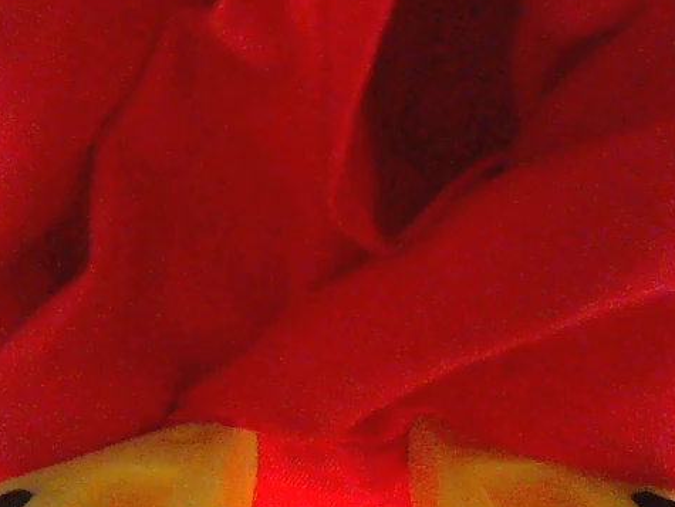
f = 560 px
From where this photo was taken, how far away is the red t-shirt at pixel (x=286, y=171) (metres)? around 0.073 m
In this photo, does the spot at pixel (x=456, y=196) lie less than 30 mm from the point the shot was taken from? no
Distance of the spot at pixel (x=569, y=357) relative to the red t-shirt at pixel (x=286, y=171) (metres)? around 0.043 m
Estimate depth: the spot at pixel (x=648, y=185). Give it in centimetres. around 6.1 cm
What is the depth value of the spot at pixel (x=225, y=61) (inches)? around 2.7 in
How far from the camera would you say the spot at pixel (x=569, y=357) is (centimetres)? around 7.1 cm
